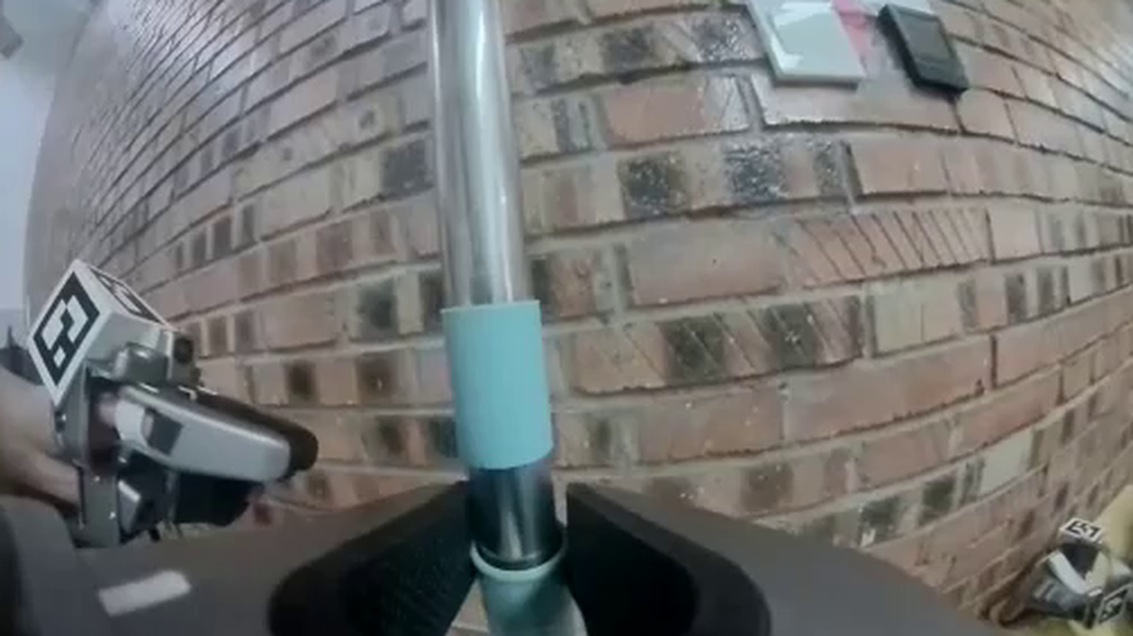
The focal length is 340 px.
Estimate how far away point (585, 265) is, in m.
0.25
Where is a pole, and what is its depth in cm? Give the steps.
Location: (490, 316)
Opposite edges: (446, 311), (536, 302)
Apparent size = sqrt((536 - 446)^2 + (311 - 302)^2) = 90 px
Physical size: about 2.3 cm
Depth = focal length * physical size / apparent size = 340 * 2.3 / 90 = 8.7 cm
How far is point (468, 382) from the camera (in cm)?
8.6
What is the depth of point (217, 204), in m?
0.34
